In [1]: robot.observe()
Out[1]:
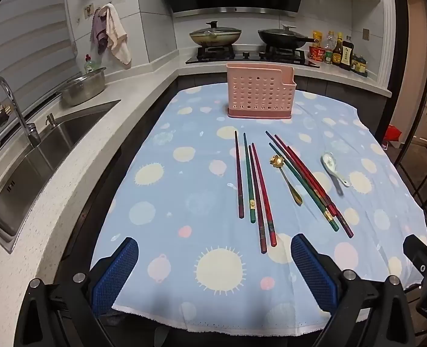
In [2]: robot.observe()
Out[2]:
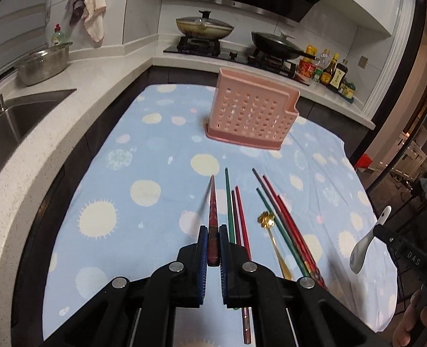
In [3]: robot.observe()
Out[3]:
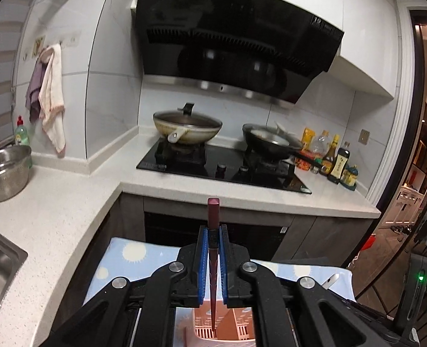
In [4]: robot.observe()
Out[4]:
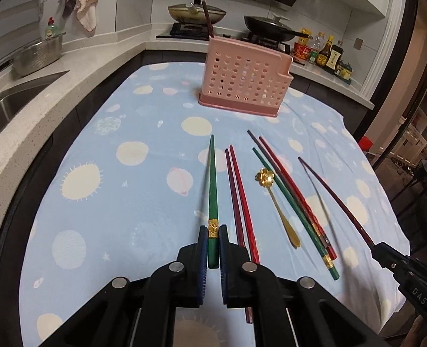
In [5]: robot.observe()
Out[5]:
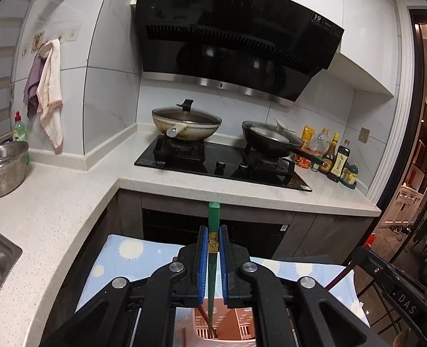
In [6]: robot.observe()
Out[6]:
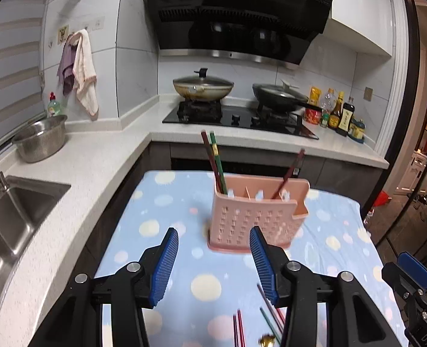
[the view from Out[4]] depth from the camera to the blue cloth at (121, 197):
8.0 inches.
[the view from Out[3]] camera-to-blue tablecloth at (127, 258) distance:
14.8 inches.
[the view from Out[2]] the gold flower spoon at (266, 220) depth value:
10.9 inches.
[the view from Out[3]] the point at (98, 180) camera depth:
21.5 inches.
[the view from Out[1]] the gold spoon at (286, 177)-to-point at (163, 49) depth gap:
24.9 inches.
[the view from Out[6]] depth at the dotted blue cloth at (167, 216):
16.4 inches.
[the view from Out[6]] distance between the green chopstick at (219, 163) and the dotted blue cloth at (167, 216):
7.7 inches.
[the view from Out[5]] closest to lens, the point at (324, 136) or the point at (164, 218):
The point at (164, 218).
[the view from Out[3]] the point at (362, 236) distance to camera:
32.8 inches.
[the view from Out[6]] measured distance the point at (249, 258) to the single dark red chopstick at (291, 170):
7.6 inches.
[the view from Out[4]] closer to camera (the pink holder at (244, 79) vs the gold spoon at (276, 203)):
The gold spoon.
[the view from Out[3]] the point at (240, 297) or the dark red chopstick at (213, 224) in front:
The point at (240, 297).
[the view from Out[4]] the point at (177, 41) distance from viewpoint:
24.7 inches.
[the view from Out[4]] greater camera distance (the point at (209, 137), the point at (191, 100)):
The point at (191, 100).
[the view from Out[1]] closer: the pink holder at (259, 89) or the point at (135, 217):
The point at (135, 217).
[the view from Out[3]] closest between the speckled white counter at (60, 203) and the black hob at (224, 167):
The speckled white counter.
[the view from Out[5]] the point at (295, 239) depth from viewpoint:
30.0 inches.
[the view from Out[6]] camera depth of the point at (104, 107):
25.5 inches.
